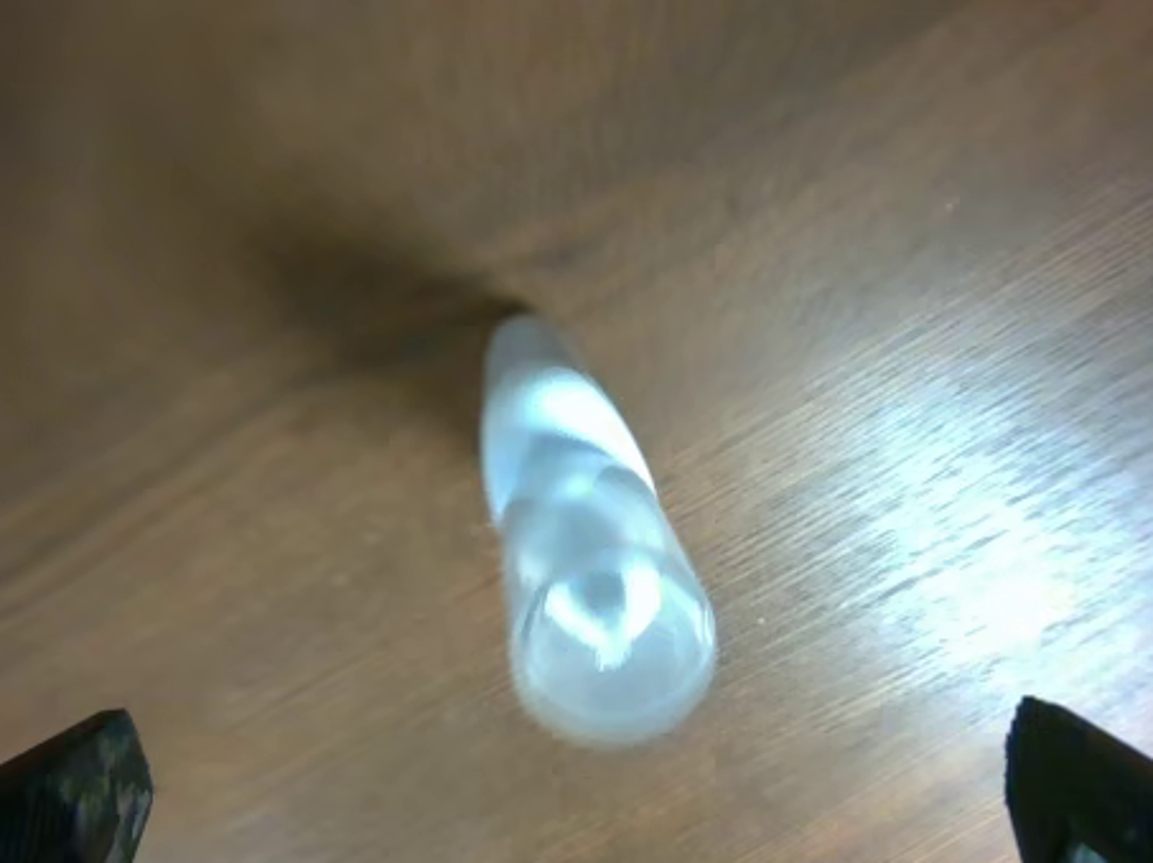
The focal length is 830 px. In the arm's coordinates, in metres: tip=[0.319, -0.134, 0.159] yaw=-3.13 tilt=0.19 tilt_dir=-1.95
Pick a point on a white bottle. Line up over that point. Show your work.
White bottle: at (612, 624)
Going straight down, the gripper lands at: (530, 640)
Gap right in the image ≈ 0.012 m
Gap up in the image ≈ 0.002 m
Image right, in the arm's axes = (cos(yaw), sin(yaw)) = (cos(-3.13), sin(-3.13)) = (-1.000, -0.012)
Image up, in the arm's axes = (-sin(yaw), cos(yaw)) = (0.012, -1.000)
Move = gap right * image right + gap up * image up = 0.012 * (-1.000, -0.012) + 0.002 * (0.012, -1.000) = (-0.012, -0.002) m
New position = tip + move = (0.319, -0.134) + (-0.012, -0.002) = (0.307, -0.136) m
Length of the move = sqrt((-0.012)^2 + (-0.002)^2) = 0.012 m
Lined up before moving (within 0.02 m)? 0.012 < 0.02, so yes
